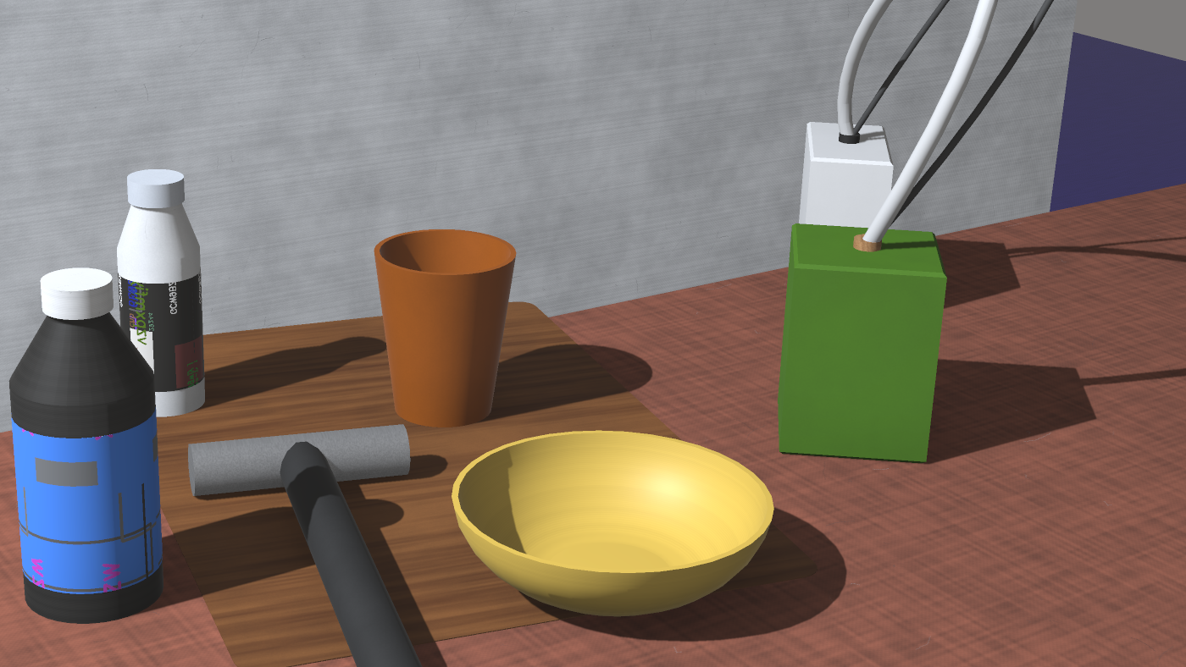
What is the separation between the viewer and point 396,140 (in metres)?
1.551

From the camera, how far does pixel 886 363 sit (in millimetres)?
1036

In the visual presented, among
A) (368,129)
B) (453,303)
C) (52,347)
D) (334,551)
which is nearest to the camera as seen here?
(52,347)

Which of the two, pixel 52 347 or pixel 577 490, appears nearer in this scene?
pixel 52 347

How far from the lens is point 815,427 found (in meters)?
1.052

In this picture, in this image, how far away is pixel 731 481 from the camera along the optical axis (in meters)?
0.942

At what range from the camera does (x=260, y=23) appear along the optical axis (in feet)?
4.749

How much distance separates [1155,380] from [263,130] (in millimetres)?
688

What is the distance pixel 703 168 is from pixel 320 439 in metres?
0.821

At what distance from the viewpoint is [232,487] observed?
97.9 cm

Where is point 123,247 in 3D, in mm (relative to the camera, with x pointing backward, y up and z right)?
(-1046, 46, -253)

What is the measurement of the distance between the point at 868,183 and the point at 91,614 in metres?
0.576

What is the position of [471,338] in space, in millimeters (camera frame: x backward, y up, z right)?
(-1053, -3, -66)

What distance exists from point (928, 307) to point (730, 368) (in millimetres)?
182

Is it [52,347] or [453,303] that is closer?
[52,347]

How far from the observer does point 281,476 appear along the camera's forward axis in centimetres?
97.7

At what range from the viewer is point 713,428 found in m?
1.089

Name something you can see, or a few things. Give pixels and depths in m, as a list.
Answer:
- cup (444,322): 1.043 m
- bottle (163,289): 1.046 m
